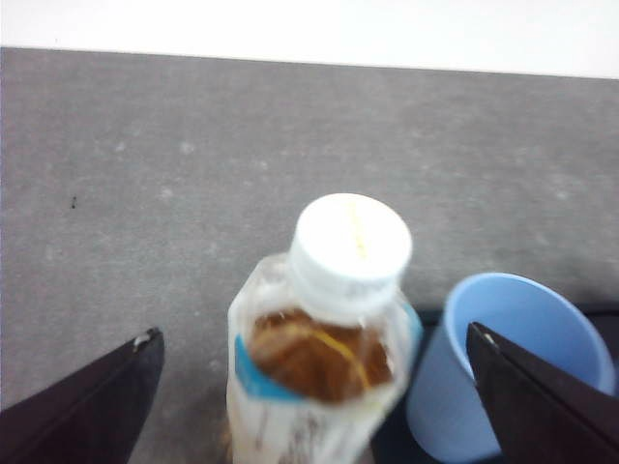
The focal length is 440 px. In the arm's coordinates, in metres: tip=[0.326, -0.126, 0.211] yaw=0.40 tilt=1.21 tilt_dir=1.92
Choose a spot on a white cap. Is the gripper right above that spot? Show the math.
White cap: at (351, 245)
Going straight down, the gripper lands at: (318, 345)
Gap right in the image ≈ 0.005 m
Gap up in the image ≈ 0.010 m
Image right, in the arm's axes = (cos(yaw), sin(yaw)) = (cos(0.40), sin(0.40)) = (0.921, 0.389)
Image up, in the arm's axes = (-sin(yaw), cos(yaw)) = (-0.389, 0.921)
Move = gap right · image right + gap up · image up = 0.005 · (0.921, 0.389) + 0.010 · (-0.389, 0.921) = (0.001, 0.011) m
New position = tip + move = (0.326, -0.126) + (0.001, 0.011) = (0.327, -0.115) m
Length of the move = √(0.001² + 0.011²) = 0.011 m
Lined up (within 0.02 m)? 0.011 < 0.02, so yes
